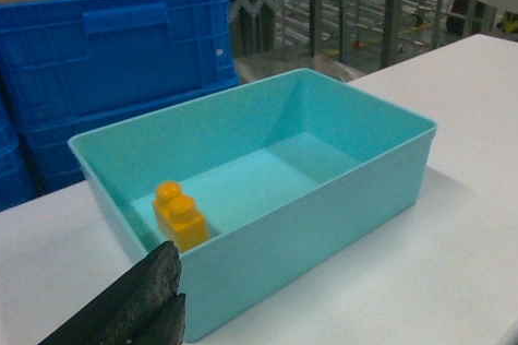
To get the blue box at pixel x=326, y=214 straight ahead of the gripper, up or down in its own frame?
Down
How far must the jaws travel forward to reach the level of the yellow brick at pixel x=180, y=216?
Approximately 25.2 centimetres
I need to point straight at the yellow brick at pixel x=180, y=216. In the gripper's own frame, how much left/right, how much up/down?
14.2 centimetres to the left and 19.8 centimetres down
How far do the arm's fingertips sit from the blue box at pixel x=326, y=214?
Approximately 29.8 centimetres
